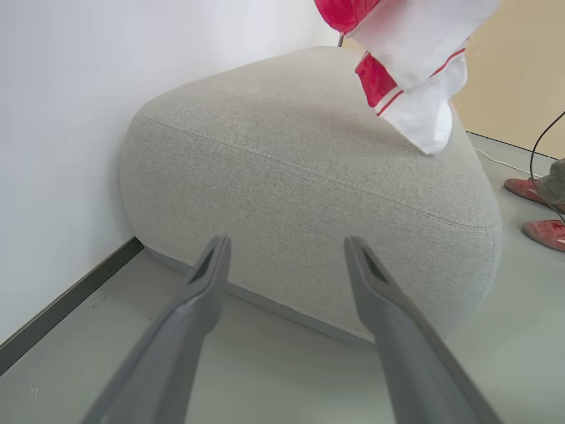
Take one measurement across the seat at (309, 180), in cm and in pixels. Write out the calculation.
Real size: about 50.8 cm
Edges: (151, 100), (494, 274)
Apparent size = sqrt((494 - 151)^2 + (274 - 100)^2) = 385 px
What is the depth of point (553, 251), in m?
0.89
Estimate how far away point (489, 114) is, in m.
1.54
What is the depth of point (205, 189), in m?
0.37
